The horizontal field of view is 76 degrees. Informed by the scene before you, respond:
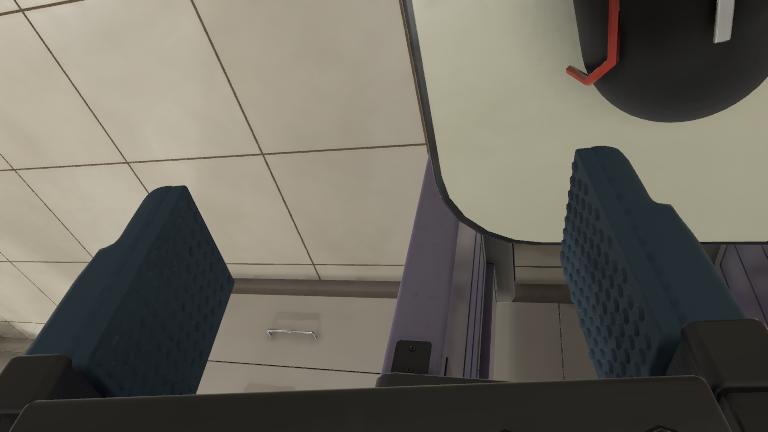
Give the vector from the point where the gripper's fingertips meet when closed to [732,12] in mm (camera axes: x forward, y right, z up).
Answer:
(29, 114, 68)

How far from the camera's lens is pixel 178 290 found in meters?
0.116

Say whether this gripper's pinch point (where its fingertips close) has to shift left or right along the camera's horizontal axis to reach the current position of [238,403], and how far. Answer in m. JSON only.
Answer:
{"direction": "left", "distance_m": 0.020}

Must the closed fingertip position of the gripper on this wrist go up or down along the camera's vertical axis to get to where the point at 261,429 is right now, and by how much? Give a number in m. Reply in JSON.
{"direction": "down", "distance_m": 0.026}

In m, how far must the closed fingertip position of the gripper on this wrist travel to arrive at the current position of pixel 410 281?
0.440

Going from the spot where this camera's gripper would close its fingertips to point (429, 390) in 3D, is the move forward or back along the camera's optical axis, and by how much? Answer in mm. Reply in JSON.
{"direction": "back", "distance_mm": 66}

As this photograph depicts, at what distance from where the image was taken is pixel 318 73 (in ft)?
3.824

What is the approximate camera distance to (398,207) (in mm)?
1420

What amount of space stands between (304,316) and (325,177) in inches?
19.67

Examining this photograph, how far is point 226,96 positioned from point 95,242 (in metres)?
0.995

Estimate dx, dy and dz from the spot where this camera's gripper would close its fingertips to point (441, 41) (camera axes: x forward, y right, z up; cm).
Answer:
(15.6, 3.4, 10.4)

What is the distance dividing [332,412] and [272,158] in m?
1.367

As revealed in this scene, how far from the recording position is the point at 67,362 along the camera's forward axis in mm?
86

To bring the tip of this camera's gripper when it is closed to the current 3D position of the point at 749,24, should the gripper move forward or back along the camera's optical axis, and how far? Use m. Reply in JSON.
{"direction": "forward", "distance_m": 0.039}

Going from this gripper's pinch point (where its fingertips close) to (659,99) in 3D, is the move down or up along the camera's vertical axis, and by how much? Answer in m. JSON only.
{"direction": "up", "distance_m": 0.051}

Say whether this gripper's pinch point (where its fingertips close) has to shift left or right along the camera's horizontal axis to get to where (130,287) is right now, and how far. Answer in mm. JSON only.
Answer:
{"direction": "left", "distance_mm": 51}

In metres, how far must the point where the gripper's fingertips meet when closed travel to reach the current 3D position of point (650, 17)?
0.130

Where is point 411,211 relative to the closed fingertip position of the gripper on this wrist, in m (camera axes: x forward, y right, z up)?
(1.290, 0.080, 0.015)

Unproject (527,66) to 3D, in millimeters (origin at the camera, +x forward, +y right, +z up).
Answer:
(287, 84, 88)

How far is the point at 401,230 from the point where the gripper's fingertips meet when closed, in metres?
1.355
